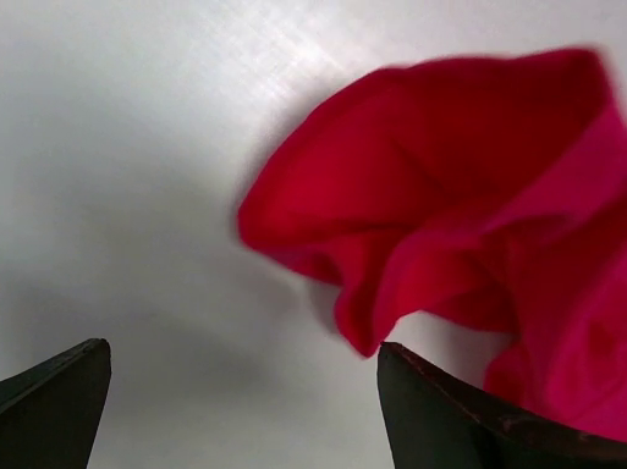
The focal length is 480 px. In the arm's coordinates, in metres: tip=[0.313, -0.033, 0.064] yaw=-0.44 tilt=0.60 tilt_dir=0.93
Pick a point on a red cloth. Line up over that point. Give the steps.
Red cloth: at (478, 192)
Where the gripper would land: (229, 301)
Gap right in the image: about 0.094 m
Gap up in the image: about 0.045 m
Image right, in the arm's axes = (cos(yaw), sin(yaw)) = (cos(-0.44), sin(-0.44)) = (0.905, -0.426)
Image up, in the arm's axes = (-sin(yaw), cos(yaw)) = (0.426, 0.905)
Move = gap right * image right + gap up * image up = 0.094 * (0.905, -0.426) + 0.045 * (0.426, 0.905) = (0.104, 0.001) m
Target = tip + move = (0.313, -0.033) + (0.104, 0.001) = (0.417, -0.032) m
Length of the move = sqrt(0.104^2 + 0.001^2) = 0.104 m
Already lined up (within 0.02 m)? 0.104 >= 0.02, so no
